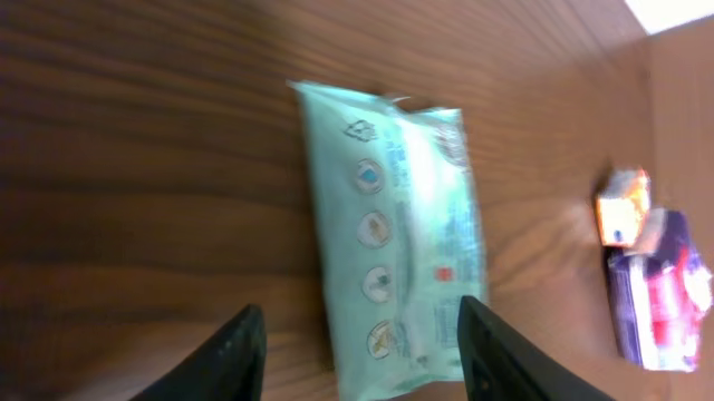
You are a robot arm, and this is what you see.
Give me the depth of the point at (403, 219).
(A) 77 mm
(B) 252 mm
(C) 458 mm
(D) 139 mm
(D)
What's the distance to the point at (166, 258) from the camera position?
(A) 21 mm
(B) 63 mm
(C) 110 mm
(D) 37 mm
(C)
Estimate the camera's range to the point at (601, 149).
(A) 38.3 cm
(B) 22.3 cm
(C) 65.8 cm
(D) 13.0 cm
(A)
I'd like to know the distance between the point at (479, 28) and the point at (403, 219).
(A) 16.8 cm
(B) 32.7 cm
(A)
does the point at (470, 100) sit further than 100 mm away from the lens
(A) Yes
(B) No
(A)
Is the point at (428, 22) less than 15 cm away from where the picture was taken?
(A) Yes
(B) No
(B)
